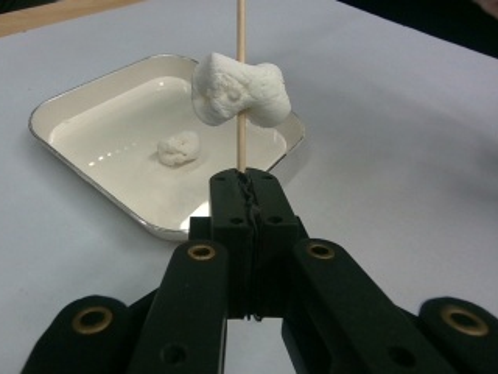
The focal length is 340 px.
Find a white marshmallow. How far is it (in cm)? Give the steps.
Location: (179, 147)
Opposite edges: (158, 155), (198, 142)
Span in the image = sqrt((198 - 158)^2 + (155 - 142)^2) = 42 px
True span ≈ 2.8 cm
Depth = focal length * true span / span in the image = 340 * 2.8 / 42 = 22.7 cm
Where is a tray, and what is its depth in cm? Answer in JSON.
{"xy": [101, 125], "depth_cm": 25.0}
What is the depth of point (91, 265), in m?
0.176
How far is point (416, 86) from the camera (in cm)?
34.9
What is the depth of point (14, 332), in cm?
15.1
